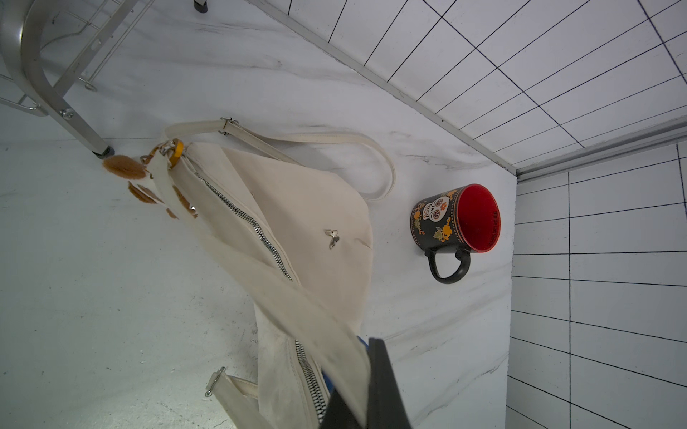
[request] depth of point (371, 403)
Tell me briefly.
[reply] 6.3 cm from the camera.
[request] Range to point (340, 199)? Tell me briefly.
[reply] Roughly 38.2 cm from the viewpoint.
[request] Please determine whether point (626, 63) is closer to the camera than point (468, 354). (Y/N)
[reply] Y
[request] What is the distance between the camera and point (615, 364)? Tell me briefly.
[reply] Looks like 42.0 cm.
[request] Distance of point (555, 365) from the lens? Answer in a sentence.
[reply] It's roughly 48.6 cm from the lens.
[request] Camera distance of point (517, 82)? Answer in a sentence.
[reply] The camera is 41.9 cm from point (517, 82).
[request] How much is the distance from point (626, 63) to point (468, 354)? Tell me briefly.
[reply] About 51.8 cm, straight-line.
